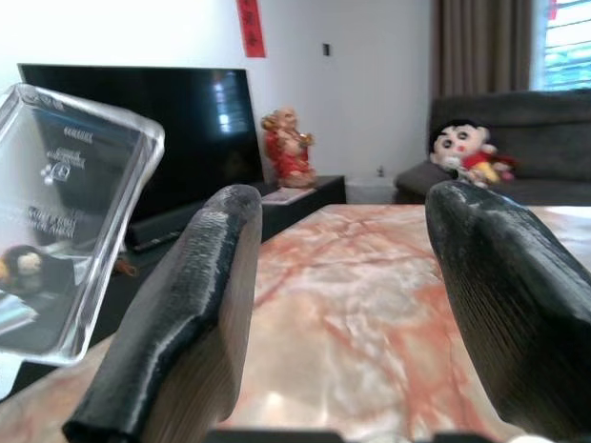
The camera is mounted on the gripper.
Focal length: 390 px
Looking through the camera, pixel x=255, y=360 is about 39.5 centimeters away.
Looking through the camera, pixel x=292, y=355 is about 39.4 centimeters away.
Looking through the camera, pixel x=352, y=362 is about 37.1 centimeters away.
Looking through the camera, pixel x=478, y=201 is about 7.7 centimeters away.
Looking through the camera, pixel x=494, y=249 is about 6.6 centimeters away.
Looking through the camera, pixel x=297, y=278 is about 56.8 centimeters away.
